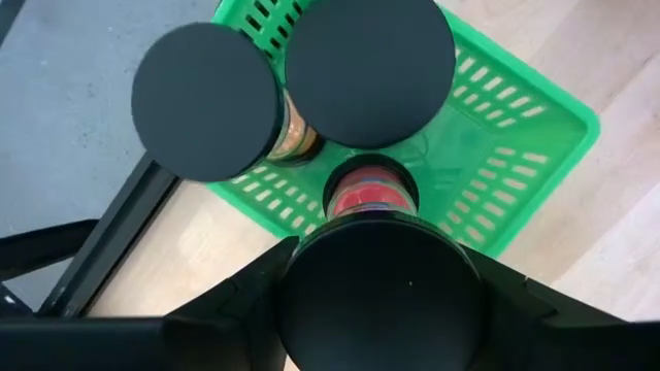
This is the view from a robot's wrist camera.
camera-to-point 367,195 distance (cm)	11
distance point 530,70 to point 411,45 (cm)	6
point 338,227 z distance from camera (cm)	7
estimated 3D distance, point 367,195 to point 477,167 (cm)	10
